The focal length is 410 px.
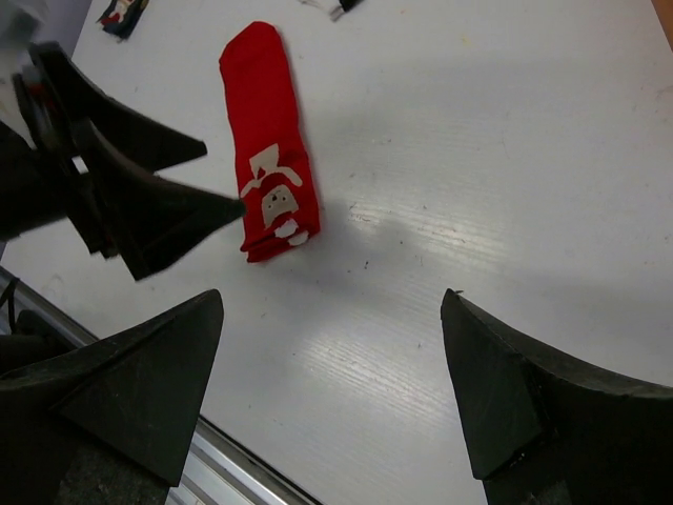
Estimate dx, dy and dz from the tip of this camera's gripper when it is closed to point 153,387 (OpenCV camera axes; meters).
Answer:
(-0.040, 0.014, -0.053)

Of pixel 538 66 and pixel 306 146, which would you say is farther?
pixel 306 146

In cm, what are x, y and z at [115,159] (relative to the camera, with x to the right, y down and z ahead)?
(-11.7, -4.6, 20.9)

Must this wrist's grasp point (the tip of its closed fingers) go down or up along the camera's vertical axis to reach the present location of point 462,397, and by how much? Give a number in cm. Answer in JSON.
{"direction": "down", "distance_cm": 2.5}

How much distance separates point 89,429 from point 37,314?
24.11 inches

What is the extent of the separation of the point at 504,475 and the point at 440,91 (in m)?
0.30

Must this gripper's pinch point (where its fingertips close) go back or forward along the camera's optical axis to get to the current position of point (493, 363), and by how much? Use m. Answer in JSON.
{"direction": "back", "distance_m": 0.054}

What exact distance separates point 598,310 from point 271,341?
0.815ft

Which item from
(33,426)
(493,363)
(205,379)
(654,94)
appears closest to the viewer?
(33,426)

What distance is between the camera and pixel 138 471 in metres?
0.09

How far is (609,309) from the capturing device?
9.52 inches

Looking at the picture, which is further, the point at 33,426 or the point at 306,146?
the point at 306,146

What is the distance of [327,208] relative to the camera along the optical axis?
358 mm

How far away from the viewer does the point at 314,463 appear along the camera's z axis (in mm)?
317

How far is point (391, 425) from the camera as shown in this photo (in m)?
0.29

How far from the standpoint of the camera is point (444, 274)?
0.30 metres

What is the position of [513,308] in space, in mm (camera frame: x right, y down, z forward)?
(110, 38, 268)

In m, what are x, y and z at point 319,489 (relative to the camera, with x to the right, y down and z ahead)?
(-0.020, 0.182, 0.312)

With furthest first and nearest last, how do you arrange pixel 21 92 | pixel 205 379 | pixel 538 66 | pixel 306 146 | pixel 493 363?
pixel 306 146 > pixel 538 66 > pixel 21 92 > pixel 205 379 > pixel 493 363

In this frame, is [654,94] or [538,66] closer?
[654,94]

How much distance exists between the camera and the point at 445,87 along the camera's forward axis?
1.062 feet

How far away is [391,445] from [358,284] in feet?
0.39

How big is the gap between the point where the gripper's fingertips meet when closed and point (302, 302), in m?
0.21

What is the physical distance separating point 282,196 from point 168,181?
13.6 cm

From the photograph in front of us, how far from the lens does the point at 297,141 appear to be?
1.239 feet

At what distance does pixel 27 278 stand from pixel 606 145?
2.398ft

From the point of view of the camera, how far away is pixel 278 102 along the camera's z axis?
1.302ft
